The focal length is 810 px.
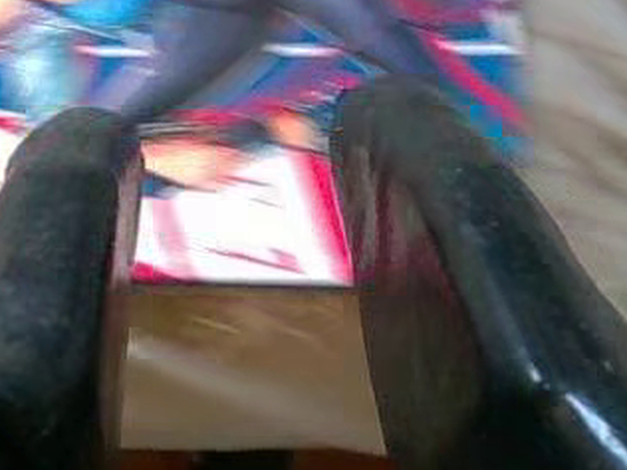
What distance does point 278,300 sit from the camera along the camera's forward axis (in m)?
0.260

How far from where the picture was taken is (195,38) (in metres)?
0.245

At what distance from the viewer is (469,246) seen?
0.066 m

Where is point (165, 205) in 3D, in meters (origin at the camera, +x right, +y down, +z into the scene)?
(-0.047, -0.009, 0.245)

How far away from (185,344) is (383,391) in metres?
0.187

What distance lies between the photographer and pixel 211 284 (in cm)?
24.8

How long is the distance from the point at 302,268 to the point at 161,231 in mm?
45

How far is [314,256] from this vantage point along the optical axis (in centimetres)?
24.5

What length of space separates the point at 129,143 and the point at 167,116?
16.2 centimetres

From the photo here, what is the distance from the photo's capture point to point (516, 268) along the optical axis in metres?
0.064

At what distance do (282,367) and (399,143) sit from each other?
0.653 ft

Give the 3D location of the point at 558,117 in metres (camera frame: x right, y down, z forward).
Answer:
(0.078, -0.038, 0.265)

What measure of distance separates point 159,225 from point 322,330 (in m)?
0.065

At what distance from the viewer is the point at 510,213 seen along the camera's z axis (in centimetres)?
6.9

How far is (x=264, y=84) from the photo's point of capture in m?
0.245

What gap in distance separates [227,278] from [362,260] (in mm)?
155

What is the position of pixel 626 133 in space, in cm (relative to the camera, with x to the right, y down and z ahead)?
(10.0, -3.3, 26.8)

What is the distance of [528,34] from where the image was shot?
10.33 inches
